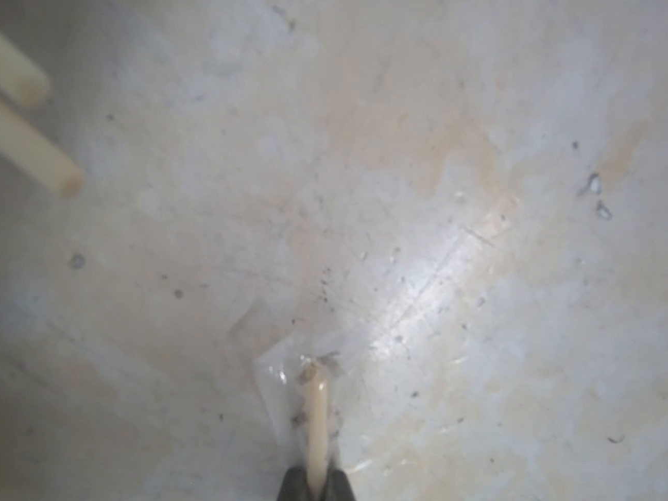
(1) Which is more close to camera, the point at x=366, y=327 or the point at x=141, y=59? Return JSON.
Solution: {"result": "point at x=141, y=59"}
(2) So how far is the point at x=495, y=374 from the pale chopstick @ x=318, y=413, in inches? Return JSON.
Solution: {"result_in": 1.9}
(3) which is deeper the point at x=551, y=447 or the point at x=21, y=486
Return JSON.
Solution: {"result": "point at x=551, y=447"}
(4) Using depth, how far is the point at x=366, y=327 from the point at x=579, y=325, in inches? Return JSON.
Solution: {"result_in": 2.2}
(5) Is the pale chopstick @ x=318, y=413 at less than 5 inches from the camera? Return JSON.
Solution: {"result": true}
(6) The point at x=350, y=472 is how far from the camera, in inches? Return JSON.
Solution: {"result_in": 3.5}
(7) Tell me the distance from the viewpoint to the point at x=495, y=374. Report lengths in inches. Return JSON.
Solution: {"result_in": 3.6}
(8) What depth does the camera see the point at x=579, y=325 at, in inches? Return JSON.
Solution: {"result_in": 3.7}
